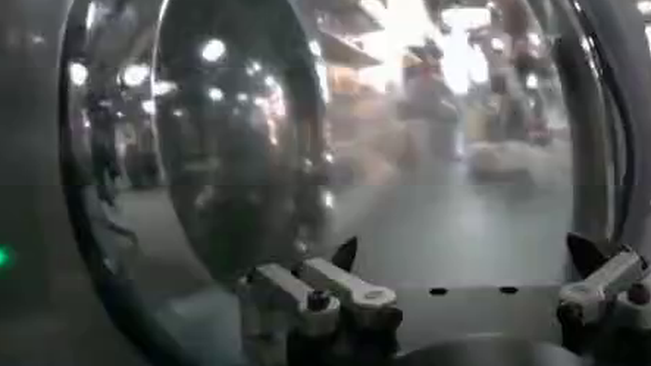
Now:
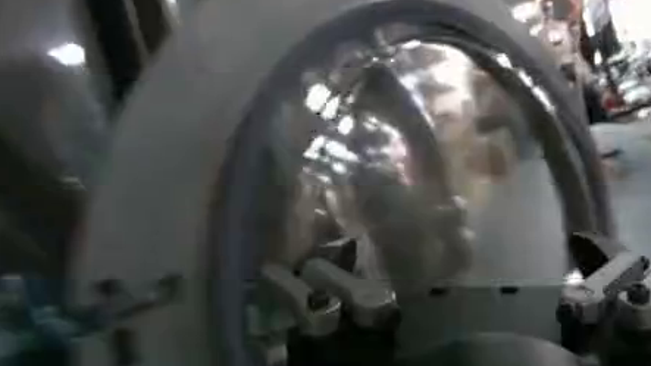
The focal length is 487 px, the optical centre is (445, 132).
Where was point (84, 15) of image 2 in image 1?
out of view
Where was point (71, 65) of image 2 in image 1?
out of view
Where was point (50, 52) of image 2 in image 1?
out of view
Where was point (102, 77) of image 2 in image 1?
out of view
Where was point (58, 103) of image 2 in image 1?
out of view
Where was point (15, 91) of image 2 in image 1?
out of view
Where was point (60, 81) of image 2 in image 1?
out of view
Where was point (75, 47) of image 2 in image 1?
out of view
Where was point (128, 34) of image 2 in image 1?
out of view
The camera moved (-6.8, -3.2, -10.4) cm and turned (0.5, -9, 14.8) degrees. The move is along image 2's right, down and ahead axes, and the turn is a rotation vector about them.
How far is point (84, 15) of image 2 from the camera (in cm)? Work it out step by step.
Same point in image 1: out of view, so can't triangulate
Depth by eye ≈ 31.8 cm
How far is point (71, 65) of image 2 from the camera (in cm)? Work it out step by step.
Same point in image 1: out of view, so can't triangulate
Depth by eye ≈ 29.8 cm
